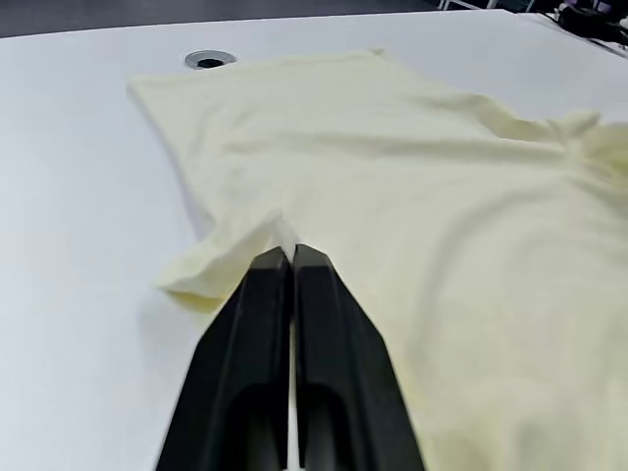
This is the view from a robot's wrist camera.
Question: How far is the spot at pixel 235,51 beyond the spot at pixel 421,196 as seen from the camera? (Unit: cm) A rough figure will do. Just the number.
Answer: 16

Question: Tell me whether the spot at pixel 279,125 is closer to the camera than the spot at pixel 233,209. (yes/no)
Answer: No.

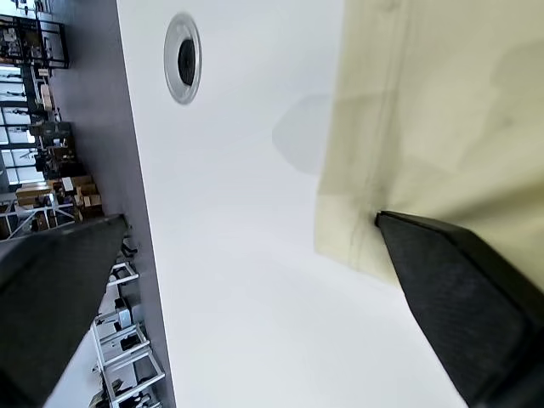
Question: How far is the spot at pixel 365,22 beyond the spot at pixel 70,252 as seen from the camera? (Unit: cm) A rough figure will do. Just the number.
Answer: 2

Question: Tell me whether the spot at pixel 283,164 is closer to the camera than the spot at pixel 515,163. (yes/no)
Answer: No.

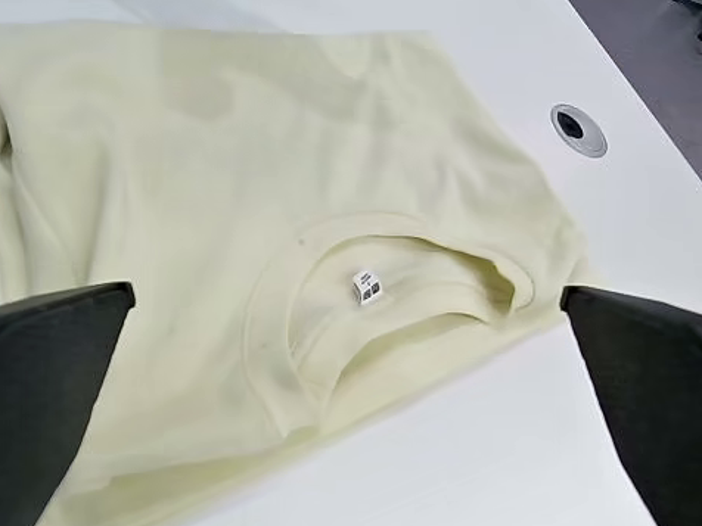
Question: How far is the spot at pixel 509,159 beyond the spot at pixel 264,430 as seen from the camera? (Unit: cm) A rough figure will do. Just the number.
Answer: 15

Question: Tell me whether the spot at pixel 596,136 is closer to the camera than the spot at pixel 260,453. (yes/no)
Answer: No.

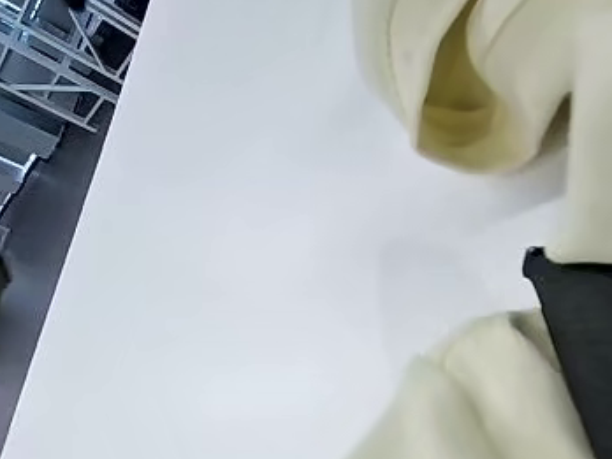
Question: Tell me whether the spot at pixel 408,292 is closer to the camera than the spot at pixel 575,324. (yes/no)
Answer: No.

